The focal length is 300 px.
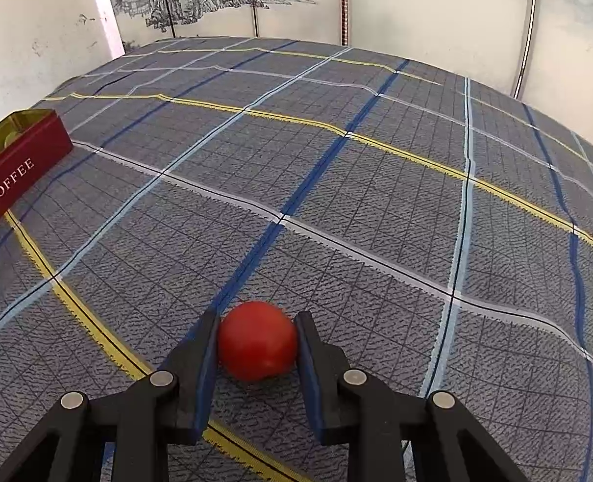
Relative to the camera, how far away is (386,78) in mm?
339

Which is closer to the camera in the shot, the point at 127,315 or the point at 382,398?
the point at 382,398

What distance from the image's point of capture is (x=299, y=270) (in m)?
0.150

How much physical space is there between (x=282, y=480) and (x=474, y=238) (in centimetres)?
16.4

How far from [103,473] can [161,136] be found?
0.856ft

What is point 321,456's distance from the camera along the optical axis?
93 millimetres

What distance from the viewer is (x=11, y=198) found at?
0.188 metres

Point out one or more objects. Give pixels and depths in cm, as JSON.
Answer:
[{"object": "smooth red ball-shaped fruit", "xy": [257, 340], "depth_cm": 9.8}]

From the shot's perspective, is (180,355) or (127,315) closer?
(180,355)

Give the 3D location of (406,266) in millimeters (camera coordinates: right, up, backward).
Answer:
(58, -13, -152)

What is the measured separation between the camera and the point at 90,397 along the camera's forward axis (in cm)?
10.0

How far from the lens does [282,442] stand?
97 mm

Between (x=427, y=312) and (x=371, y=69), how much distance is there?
0.353 metres

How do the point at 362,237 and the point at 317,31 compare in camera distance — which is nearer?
the point at 362,237

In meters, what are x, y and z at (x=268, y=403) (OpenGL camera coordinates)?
(-0.010, -0.065, -0.107)

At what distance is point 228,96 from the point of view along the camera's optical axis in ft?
0.963

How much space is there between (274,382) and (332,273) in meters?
0.060

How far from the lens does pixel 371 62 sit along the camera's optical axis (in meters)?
0.385
